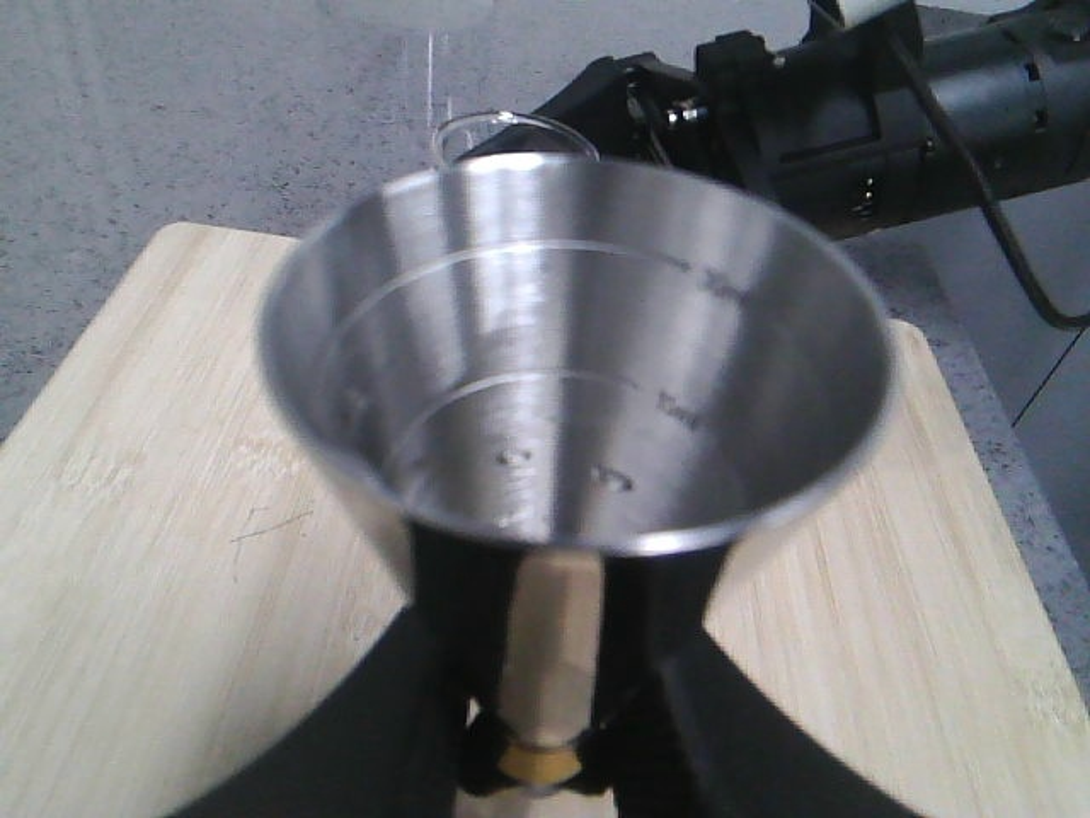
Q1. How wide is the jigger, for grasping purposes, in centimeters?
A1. 4.7

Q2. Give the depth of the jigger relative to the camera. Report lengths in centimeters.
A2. 10.2

